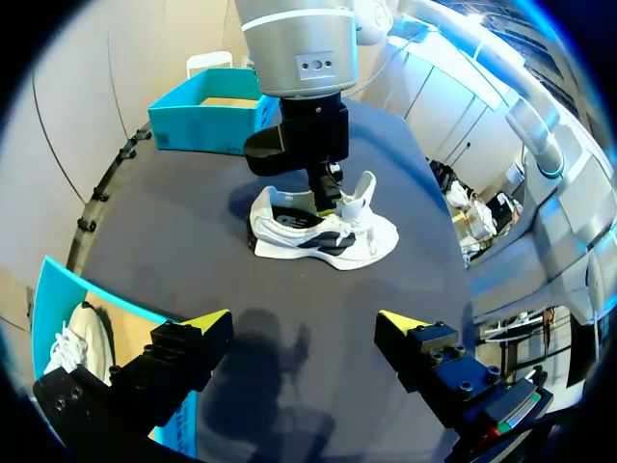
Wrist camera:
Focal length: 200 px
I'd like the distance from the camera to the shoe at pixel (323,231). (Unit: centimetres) 30.2 centimetres
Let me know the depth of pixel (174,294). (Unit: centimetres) 28.5 centimetres
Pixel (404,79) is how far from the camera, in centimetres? 141.4 centimetres
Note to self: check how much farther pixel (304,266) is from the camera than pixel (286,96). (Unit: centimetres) 22.3 centimetres
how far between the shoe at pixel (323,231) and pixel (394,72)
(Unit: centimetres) 211.3 centimetres
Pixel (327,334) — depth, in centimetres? 31.5 centimetres
